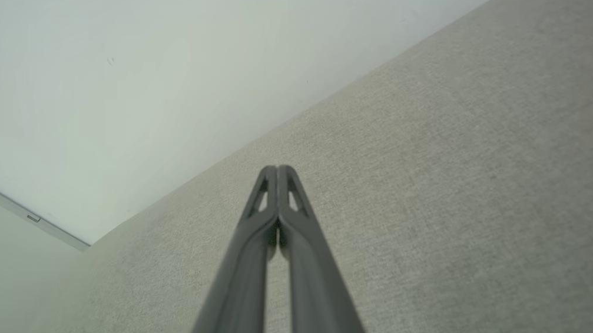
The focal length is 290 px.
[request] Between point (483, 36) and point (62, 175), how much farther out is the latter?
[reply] Point (62, 175) sits 0.462 m further back.
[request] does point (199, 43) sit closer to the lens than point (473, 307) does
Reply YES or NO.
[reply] NO
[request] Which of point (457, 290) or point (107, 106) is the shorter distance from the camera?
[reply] Point (457, 290), by the look of it.
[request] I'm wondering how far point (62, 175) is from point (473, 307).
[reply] Best guess: 0.981 m.
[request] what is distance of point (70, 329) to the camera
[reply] Around 0.377 m.
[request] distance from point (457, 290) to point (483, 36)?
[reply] About 0.272 m apart.
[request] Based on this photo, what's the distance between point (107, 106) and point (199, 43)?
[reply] About 0.284 m.
